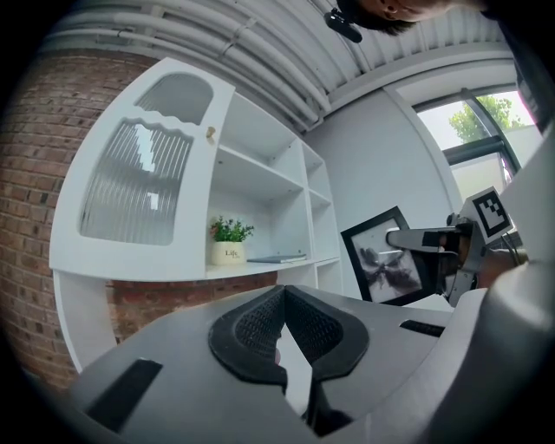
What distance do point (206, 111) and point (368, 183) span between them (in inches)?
42.30

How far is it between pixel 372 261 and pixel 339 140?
1.319m

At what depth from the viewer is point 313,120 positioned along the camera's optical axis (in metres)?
1.081

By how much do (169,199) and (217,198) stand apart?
12.94 inches

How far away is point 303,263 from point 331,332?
42.3cm

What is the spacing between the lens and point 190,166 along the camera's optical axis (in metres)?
0.230

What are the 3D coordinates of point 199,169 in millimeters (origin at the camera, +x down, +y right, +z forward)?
(-111, -173, 243)

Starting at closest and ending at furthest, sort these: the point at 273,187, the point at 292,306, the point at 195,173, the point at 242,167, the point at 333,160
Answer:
the point at 292,306
the point at 195,173
the point at 242,167
the point at 273,187
the point at 333,160

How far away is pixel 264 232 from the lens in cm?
66.4

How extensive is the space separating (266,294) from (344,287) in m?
1.010

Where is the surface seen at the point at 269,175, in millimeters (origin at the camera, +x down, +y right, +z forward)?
(-167, -40, 461)

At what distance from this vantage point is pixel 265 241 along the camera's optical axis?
0.655 m

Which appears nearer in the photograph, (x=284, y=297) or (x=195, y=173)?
(x=284, y=297)

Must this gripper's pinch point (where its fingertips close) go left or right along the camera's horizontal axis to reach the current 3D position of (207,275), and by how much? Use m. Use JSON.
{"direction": "left", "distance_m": 0.153}

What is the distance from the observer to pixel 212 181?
18.11 inches

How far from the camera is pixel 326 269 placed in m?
0.721

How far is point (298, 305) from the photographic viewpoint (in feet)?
0.280

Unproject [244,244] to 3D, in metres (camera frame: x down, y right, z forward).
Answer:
(0.102, -0.161, 0.567)

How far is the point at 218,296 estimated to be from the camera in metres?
0.521

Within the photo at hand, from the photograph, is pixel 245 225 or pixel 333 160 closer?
pixel 245 225

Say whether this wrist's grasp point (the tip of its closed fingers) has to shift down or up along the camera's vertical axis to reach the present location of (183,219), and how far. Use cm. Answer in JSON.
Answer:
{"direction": "up", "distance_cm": 5.6}

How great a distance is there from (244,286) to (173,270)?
1.646 feet

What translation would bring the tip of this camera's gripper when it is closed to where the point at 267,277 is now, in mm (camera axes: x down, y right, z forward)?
(274, -81, 608)

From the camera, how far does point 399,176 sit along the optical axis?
0.725m

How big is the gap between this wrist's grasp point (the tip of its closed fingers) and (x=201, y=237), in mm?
200

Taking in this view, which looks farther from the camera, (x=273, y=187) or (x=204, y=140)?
(x=273, y=187)

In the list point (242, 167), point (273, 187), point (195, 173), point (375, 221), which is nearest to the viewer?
point (375, 221)
